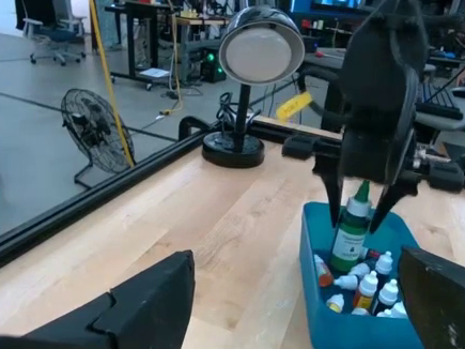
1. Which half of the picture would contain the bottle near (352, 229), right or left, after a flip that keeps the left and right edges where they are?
Right
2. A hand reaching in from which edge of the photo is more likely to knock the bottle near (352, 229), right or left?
Right
